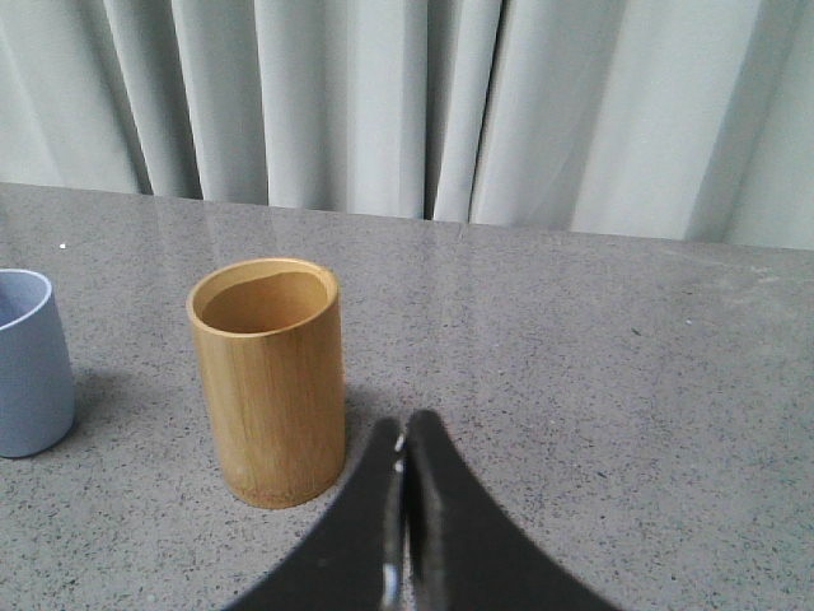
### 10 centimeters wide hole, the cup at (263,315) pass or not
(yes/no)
Yes.

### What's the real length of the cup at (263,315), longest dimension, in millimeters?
146 millimeters.

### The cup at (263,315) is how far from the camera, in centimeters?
38.7 centimeters.

